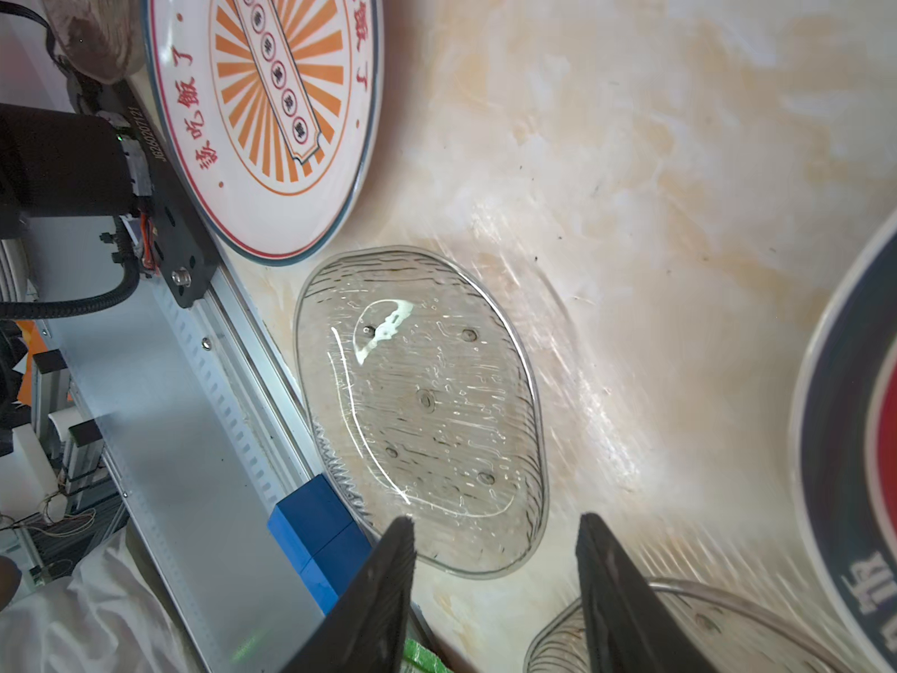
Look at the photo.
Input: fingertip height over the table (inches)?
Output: 3
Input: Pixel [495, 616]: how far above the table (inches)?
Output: 0
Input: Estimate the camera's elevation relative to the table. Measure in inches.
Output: 5
